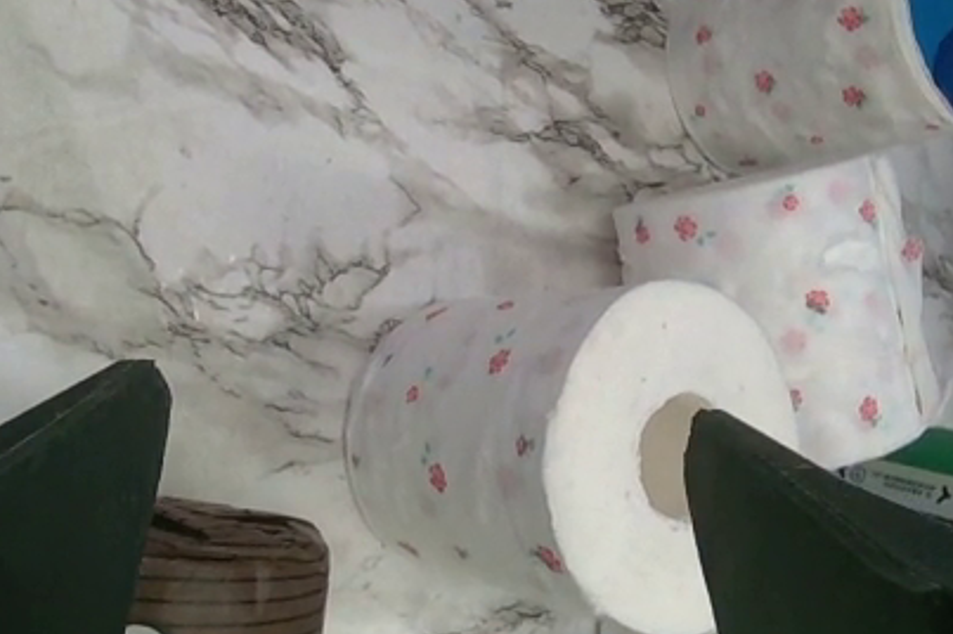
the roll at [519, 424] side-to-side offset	25 mm right
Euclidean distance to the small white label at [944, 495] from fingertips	347 mm
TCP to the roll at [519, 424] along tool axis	62 mm
